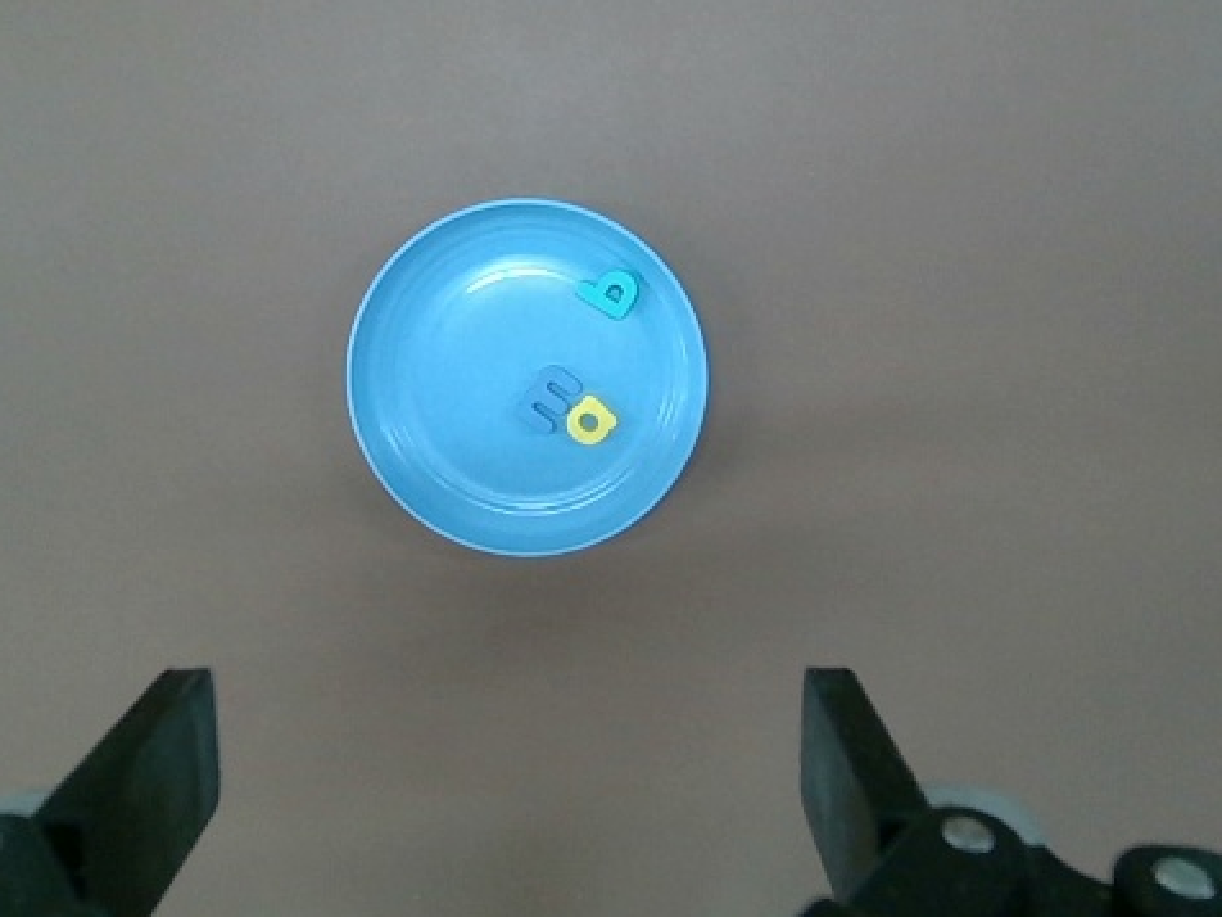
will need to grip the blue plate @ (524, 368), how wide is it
Maybe 19.6 cm.
